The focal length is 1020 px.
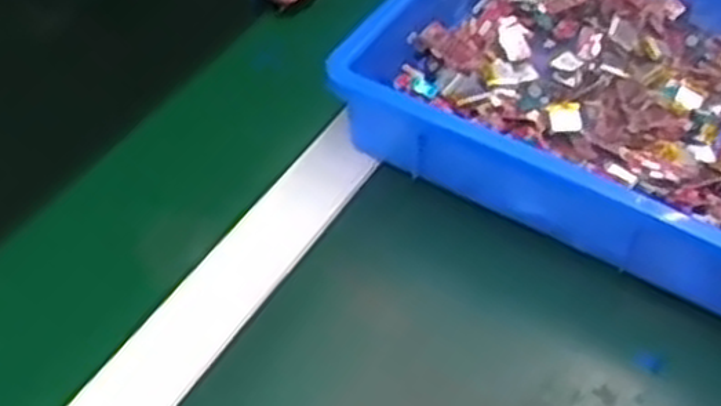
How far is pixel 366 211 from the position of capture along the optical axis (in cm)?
56.9

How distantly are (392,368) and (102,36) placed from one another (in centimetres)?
122.5

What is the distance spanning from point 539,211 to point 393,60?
5.25 inches

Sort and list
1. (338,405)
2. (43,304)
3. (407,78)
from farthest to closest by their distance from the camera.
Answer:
(407,78), (43,304), (338,405)

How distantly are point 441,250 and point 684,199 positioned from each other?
13.5 cm

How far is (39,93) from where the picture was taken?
1.58m

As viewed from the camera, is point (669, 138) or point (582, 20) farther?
point (582, 20)

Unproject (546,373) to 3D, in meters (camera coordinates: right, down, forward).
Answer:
(0.091, 0.083, 0.497)

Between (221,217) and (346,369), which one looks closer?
(346,369)

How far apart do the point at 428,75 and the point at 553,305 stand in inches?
6.36

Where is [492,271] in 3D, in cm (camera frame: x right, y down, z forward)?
(7.1, 3.7, 54.9)

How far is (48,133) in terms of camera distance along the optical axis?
159.6cm

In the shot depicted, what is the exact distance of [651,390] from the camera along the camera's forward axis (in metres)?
0.50

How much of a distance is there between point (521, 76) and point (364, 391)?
239mm

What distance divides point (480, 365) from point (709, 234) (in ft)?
0.42

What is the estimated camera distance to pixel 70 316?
521 millimetres

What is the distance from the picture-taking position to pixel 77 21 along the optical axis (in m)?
1.59

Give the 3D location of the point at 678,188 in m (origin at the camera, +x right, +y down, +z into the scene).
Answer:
(0.174, -0.008, 0.549)

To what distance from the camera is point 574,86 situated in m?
0.61

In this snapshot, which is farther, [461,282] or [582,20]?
[582,20]

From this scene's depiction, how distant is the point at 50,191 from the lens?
5.282 ft

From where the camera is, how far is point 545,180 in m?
0.51

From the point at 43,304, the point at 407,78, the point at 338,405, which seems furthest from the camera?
the point at 407,78
